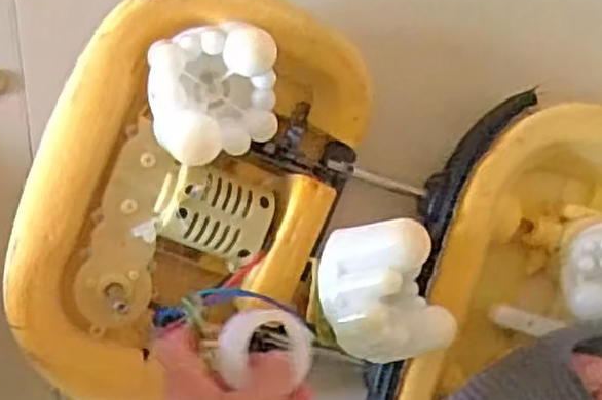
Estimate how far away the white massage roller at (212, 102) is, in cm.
49.2
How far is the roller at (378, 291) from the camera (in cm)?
51.1
